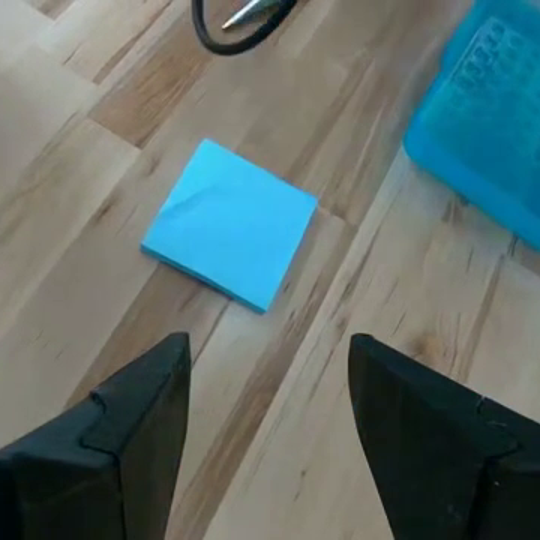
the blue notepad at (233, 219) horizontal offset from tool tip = Left by 1.1 cm
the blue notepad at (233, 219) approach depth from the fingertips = 17.0 cm
